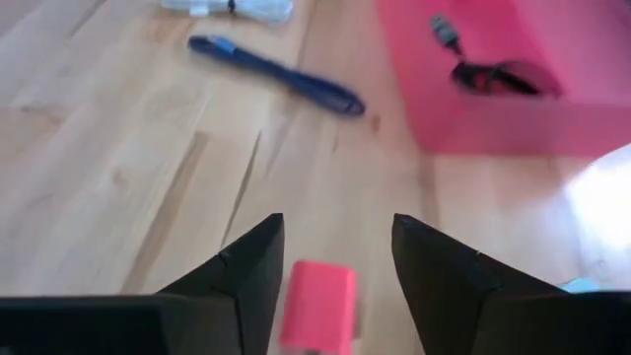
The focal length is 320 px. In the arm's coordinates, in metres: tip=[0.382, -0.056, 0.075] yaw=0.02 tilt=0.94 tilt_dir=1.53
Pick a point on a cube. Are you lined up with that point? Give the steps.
Cube: at (317, 306)
Spot straight below the gripper: (328, 277)
Offset right in the image ~ -0.004 m
Offset up in the image ~ -0.014 m
Image right, in the arm's axes = (cos(yaw), sin(yaw)) = (cos(0.02), sin(0.02)) = (1.000, 0.020)
Image up, in the arm's axes = (-sin(yaw), cos(yaw)) = (-0.020, 1.000)
Move = offset right * image right + offset up * image up = -0.004 * (1.000, 0.020) + (-0.014) * (-0.020, 1.000) = (-0.004, -0.014) m
Goal = tip + move = (0.382, -0.056) + (-0.004, -0.014) = (0.378, -0.070) m
Length of the move = sqrt((-0.004)**2 + (-0.014)**2) = 0.015 m
Lined up (within 0.02 m)? 0.015 < 0.02, so yes
